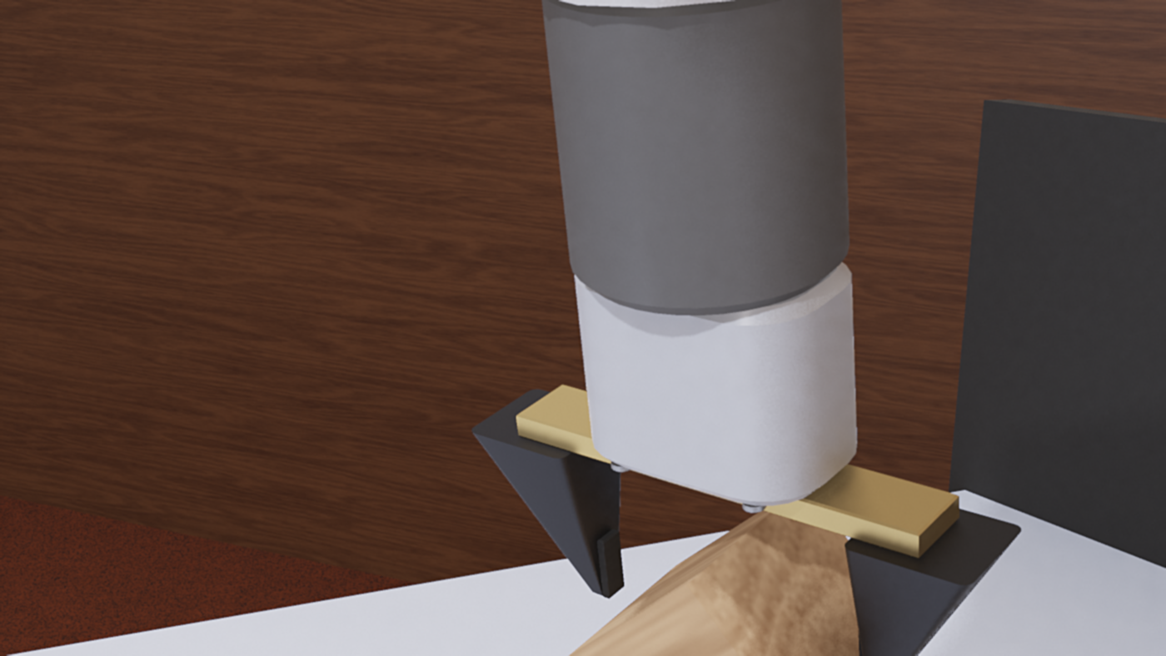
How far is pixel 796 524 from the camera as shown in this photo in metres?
0.386

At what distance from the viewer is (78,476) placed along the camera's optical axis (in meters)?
3.602

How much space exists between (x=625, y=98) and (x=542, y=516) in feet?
0.423

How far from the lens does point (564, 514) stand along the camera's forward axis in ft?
1.314

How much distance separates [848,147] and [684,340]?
8.217 feet

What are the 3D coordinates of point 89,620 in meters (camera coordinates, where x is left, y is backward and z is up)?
(0.873, -3.046, -0.518)

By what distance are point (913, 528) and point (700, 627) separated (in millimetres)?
53

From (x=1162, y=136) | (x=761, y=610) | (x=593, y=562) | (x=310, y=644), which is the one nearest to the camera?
(x=761, y=610)

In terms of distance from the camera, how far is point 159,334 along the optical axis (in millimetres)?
3447

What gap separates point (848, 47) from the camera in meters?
2.765

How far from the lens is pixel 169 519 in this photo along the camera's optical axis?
3520mm

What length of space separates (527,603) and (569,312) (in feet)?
7.637

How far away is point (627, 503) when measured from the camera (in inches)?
121.07

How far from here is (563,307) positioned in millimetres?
3060

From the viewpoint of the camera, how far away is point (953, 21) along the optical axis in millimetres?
2689

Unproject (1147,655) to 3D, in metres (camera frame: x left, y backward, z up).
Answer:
(-0.231, -0.706, -0.134)

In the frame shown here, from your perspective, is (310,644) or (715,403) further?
(310,644)

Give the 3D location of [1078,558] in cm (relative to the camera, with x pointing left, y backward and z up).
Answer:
(-23.6, -82.2, -11.0)

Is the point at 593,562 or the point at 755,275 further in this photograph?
the point at 593,562

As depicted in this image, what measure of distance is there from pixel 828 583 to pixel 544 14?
0.143 metres

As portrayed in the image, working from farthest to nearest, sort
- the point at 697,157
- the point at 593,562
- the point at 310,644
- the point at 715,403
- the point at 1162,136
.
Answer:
the point at 1162,136, the point at 310,644, the point at 593,562, the point at 715,403, the point at 697,157

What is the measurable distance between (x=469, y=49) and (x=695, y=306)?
9.102ft

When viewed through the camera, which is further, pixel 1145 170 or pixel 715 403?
pixel 1145 170
